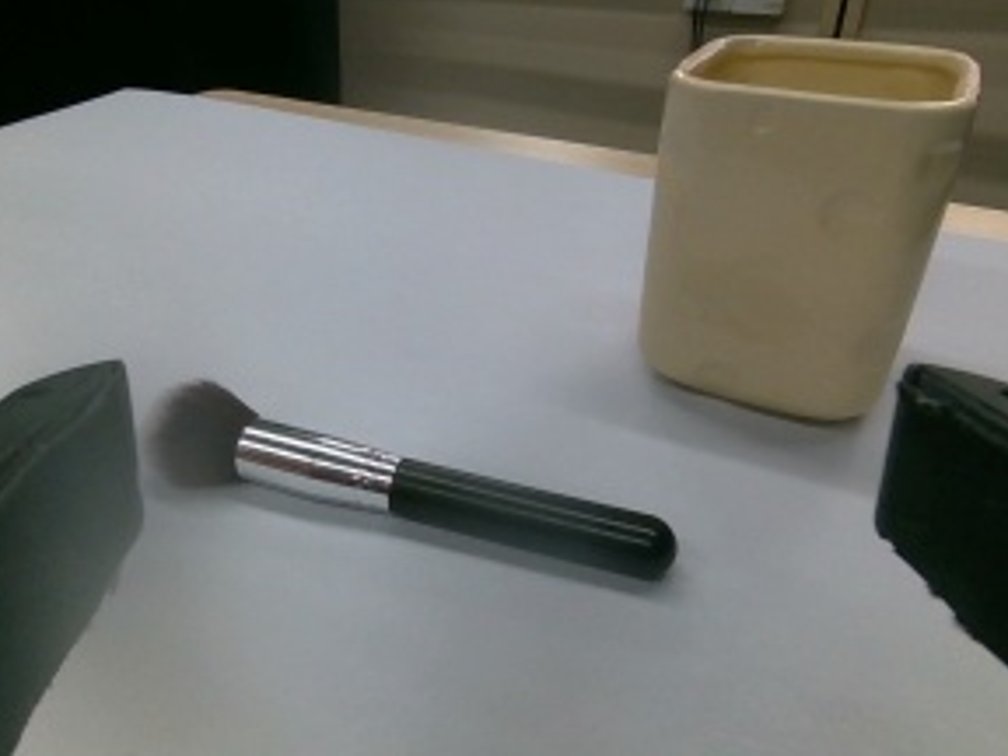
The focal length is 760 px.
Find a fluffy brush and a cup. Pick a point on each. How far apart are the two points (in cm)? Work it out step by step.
Fluffy brush: at (428, 491), depth ≈ 21.6 cm
Cup: at (810, 222), depth ≈ 21.8 cm
Difference in the image plane ≈ 13.4 cm
Depth difference = 21.8 − 21.6 = 0.2 cm
Distance = √(difference in the image plane² + depth difference²) = √(13.4² + 0.2²) = 13.4 cm
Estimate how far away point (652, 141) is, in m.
1.545
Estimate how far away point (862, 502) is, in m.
0.224
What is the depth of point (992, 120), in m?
1.274
